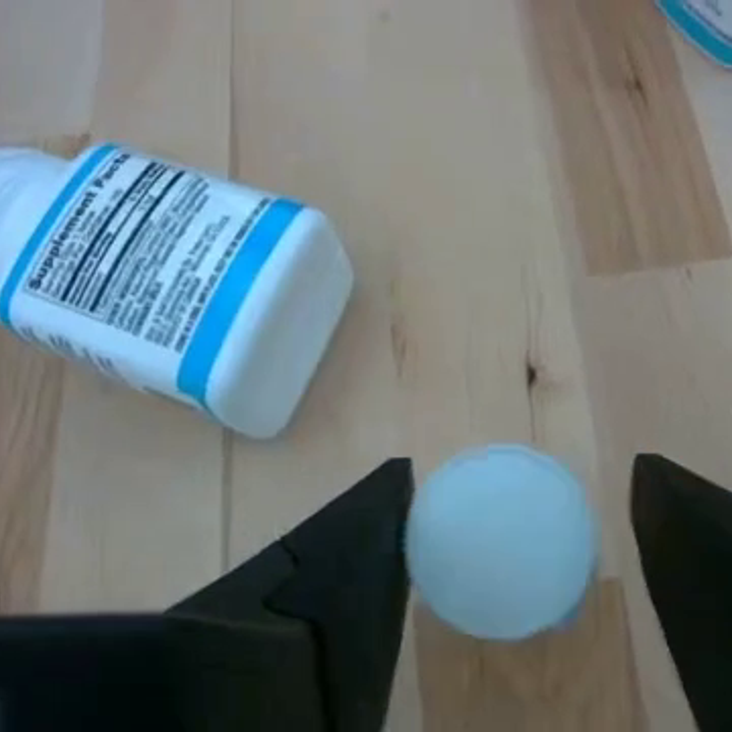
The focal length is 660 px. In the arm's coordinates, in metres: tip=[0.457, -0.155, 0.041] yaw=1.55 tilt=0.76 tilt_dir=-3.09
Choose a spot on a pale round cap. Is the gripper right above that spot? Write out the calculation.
Pale round cap: at (503, 521)
Where the gripper would land: (522, 488)
Error right in the picture ≈ -0.004 m
Error up in the picture ≈ -0.009 m
Picture right, in the arm's axes = (cos(yaw), sin(yaw)) = (cos(1.55), sin(1.55)) = (0.021, 1.000)
Picture up, in the arm's axes = (-sin(yaw), cos(yaw)) = (-1.000, 0.021)
Move = error right × picture right + error up × picture up = -0.004 × (0.021, 1.000) + (-0.009) × (-1.000, 0.021) = (0.009, -0.004) m
Goal = tip + move = (0.457, -0.155) + (0.009, -0.004) = (0.466, -0.159) m
Length of the move = √(0.009² + (-0.004)²) = 0.010 m
Lined up (within 0.02 m)? 0.010 < 0.02, so yes
